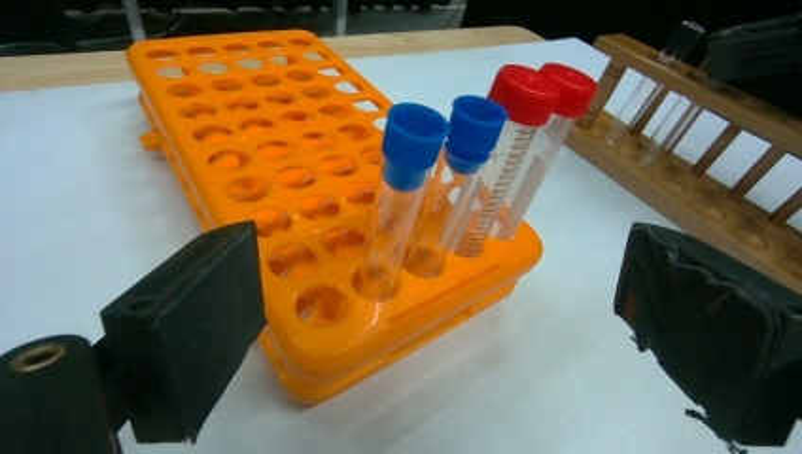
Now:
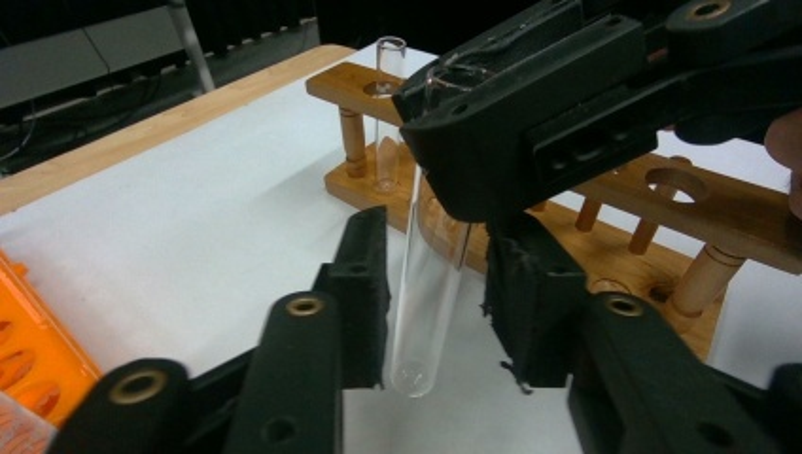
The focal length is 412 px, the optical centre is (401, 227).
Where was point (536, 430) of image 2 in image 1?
hidden
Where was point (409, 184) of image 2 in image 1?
[627, 147]
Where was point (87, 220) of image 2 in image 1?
hidden
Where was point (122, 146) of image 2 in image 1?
[361, 47]
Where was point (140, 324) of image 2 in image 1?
hidden
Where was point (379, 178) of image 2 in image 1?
[608, 136]
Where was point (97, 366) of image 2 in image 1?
hidden
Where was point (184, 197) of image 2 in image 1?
[434, 98]
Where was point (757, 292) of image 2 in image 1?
out of view
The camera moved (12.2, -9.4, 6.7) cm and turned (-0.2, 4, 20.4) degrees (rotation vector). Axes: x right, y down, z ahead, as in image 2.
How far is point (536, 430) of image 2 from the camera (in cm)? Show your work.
Same point in image 1: hidden, so can't triangulate
Depth ≈ 17.8 cm
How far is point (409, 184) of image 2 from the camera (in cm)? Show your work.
Same point in image 1: (627, 147)
Lens distortion: small
Corrected for the turn = (627, 147) rotated by (0.2, -4, -20.4) degrees = (551, 82)
Shift in x = 551 - 409 = 142 px
Pixels from centre = 551 - 401 = 150 px
Depth = (focal length · move right - pixels from centre · move ahead) / shift = (412 · 12.2 - 150 · 6.7) / 142 = (5026.4 - 1005) / 142 = 4021.4 / 142 = 28.3 cm
